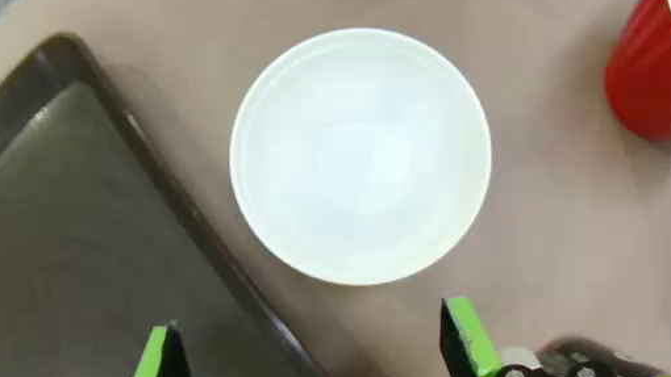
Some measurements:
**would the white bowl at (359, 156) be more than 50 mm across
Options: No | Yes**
Yes

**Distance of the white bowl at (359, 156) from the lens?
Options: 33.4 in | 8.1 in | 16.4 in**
8.1 in

